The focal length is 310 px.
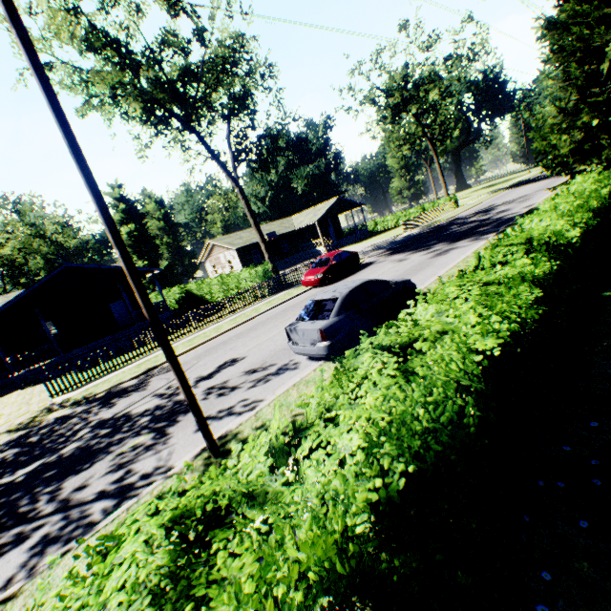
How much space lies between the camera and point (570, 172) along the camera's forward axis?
704 inches

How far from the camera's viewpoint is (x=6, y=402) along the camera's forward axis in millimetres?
17312

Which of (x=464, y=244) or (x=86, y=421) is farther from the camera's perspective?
(x=464, y=244)

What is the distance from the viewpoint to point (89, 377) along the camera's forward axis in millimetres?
15094

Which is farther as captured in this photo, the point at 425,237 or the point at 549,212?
the point at 425,237

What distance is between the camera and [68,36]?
52.0 feet

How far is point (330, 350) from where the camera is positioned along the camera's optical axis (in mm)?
7797

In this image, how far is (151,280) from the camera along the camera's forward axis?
215 ft

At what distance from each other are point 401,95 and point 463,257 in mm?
36826

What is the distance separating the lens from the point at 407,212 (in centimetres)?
4641

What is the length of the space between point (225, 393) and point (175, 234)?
70.2 metres

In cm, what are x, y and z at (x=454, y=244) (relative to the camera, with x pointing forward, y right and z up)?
(1823, 892, 362)

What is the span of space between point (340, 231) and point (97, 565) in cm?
5110

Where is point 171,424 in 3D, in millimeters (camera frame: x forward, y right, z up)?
(7906, -3471, -3076)

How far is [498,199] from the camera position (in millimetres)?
35688

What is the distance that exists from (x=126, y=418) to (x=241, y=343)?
499 cm

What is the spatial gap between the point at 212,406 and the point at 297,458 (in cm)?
615

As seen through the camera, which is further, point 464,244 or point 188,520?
point 464,244

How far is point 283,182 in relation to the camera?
59906mm

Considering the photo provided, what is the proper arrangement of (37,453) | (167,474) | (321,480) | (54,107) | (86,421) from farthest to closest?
(86,421), (37,453), (167,474), (54,107), (321,480)

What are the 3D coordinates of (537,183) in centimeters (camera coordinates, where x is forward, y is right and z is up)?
(3816, 2892, 1520)

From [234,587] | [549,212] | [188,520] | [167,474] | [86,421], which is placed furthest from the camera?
[86,421]

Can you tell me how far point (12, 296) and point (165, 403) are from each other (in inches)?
1032
